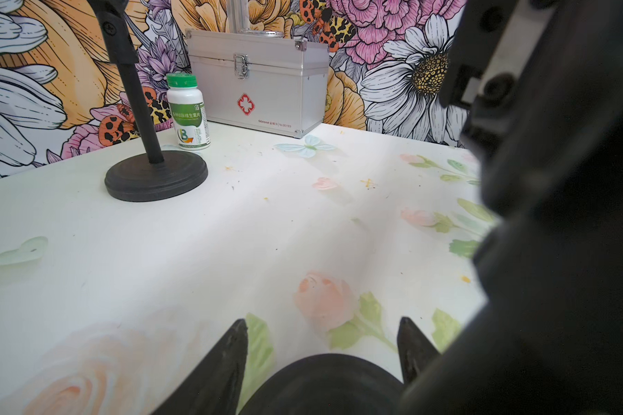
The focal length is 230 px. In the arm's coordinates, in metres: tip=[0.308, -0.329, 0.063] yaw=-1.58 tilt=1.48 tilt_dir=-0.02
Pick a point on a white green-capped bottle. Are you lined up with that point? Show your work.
White green-capped bottle: at (183, 94)
Going straight down, the gripper lands at: (316, 394)
Gap right in the picture ~ -0.221 m
Gap up in the picture ~ 0.336 m
Picture right, in the arm's axes = (cos(yaw), sin(yaw)) = (cos(-1.58), sin(-1.58)) = (-0.009, -1.000)
Picture up, in the arm's axes = (-sin(yaw), cos(yaw)) = (1.000, -0.009)
Move = gap right * picture right + gap up * picture up = -0.221 * (-0.009, -1.000) + 0.336 * (1.000, -0.009) = (0.338, 0.218) m
Goal = tip + move = (0.308, -0.329) + (0.338, 0.218) = (0.646, -0.111) m
Distance to move = sqrt(0.338**2 + 0.218**2) = 0.402 m
Lined up (within 0.02 m)? 0.402 >= 0.02, so no
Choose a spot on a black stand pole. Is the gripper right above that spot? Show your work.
Black stand pole: at (157, 175)
Going straight down, the gripper lands at: (316, 394)
Gap right in the picture ~ -0.205 m
Gap up in the picture ~ 0.209 m
Picture right, in the arm's axes = (cos(yaw), sin(yaw)) = (cos(-1.58), sin(-1.58)) = (-0.009, -1.000)
Picture up, in the arm's axes = (-sin(yaw), cos(yaw)) = (1.000, -0.009)
Move = gap right * picture right + gap up * picture up = -0.205 * (-0.009, -1.000) + 0.209 * (1.000, -0.009) = (0.211, 0.203) m
Goal = tip + move = (0.308, -0.329) + (0.211, 0.203) = (0.519, -0.126) m
Distance to move = sqrt(0.211**2 + 0.203**2) = 0.293 m
Lined up (within 0.02 m)? 0.293 >= 0.02, so no
